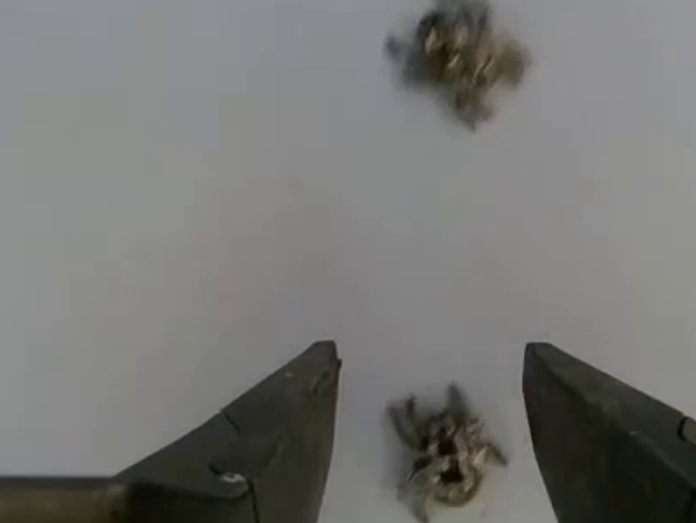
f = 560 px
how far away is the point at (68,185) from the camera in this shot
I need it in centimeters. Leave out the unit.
12.7
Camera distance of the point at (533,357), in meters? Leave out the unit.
0.099
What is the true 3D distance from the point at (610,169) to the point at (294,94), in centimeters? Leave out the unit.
7.9
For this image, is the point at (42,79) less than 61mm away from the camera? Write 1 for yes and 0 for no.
0
